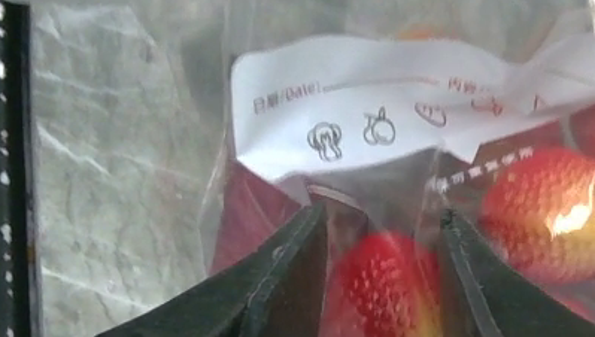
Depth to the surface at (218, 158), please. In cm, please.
Roughly 25.2 cm.
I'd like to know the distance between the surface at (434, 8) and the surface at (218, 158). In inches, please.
Roughly 3.9 in.
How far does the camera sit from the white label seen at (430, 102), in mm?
Roughly 163 mm.
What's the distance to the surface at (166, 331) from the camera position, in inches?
Roughly 3.2 in.
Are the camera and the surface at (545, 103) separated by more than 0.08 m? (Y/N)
Y.
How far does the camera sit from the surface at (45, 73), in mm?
Roughly 261 mm.
